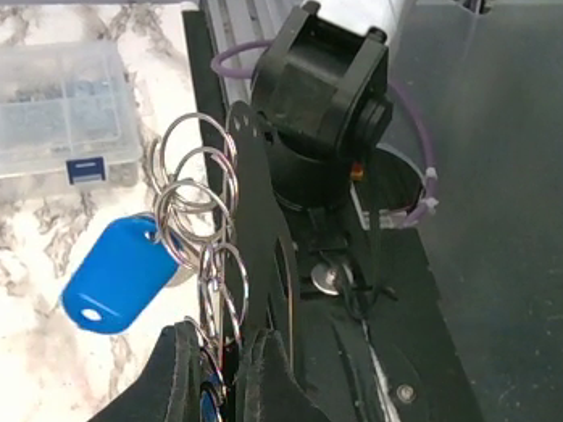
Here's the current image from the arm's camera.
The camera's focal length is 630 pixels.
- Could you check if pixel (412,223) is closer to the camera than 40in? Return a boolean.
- true
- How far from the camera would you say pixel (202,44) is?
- about 62.7cm
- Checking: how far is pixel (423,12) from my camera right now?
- about 71.2cm
